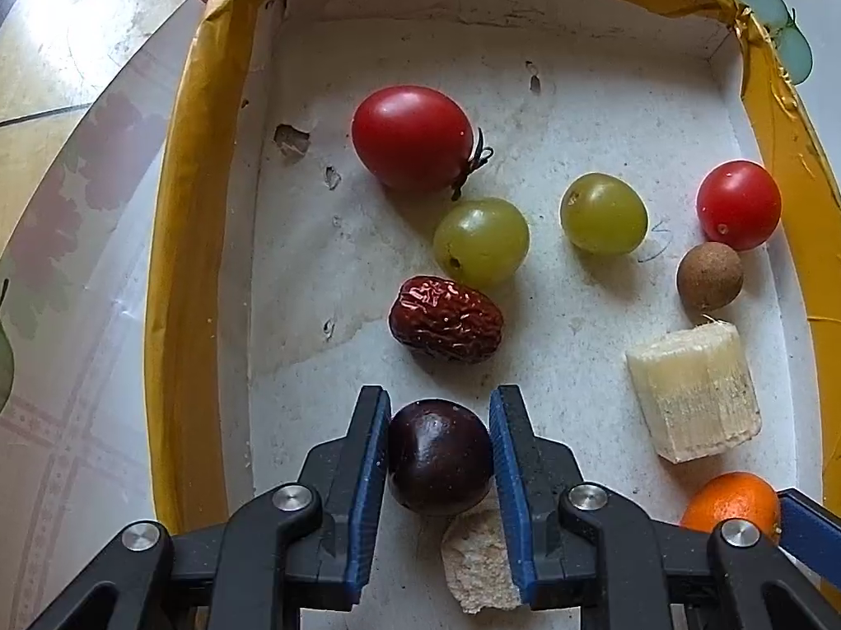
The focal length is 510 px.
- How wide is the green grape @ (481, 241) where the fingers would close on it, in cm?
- 2.4 centimeters
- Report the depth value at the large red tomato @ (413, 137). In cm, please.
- 12.8 centimeters
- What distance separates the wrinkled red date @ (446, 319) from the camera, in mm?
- 125 millimeters
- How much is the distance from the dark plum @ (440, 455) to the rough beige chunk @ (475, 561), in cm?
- 3.3 centimeters
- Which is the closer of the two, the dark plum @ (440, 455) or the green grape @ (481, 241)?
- the dark plum
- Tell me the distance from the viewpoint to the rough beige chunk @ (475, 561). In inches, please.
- 4.4 inches
